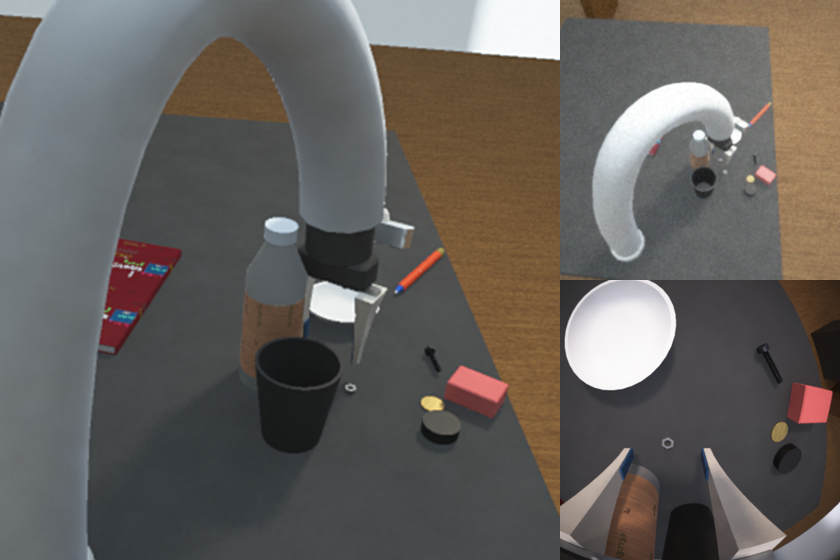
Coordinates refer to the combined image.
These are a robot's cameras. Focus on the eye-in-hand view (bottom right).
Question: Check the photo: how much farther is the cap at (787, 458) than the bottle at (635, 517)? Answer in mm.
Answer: 64mm

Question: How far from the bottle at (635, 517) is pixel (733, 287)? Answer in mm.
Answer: 196mm

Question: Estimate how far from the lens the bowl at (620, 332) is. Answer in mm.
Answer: 89mm

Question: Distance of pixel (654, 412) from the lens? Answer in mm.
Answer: 119mm

